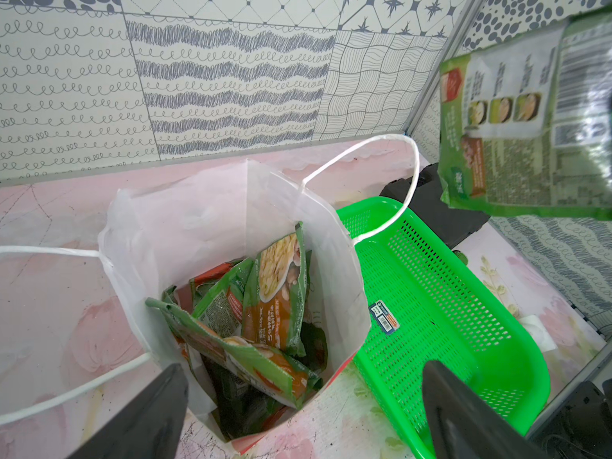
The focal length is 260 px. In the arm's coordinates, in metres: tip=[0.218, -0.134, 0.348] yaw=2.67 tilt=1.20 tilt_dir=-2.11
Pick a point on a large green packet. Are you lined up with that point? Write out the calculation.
Large green packet: at (537, 146)
Going straight down, the gripper lands at: (262, 450)
Error right in the picture ≈ 0.159 m
Error up in the picture ≈ 0.134 m
Picture right, in the arm's axes = (cos(yaw), sin(yaw)) = (cos(2.67), sin(2.67)) = (-0.891, 0.454)
Picture up, in the arm's axes = (-sin(yaw), cos(yaw)) = (-0.454, -0.891)
Move = error right × picture right + error up × picture up = 0.159 × (-0.891, 0.454) + 0.134 × (-0.454, -0.891) = (-0.203, -0.047) m
Target = tip + move = (0.218, -0.134) + (-0.203, -0.047) = (0.015, -0.181) m
Length of the move = √((-0.203)² + (-0.047)²) = 0.208 m
Lined up (within 0.02 m)? 0.208 ≥ 0.02, so no
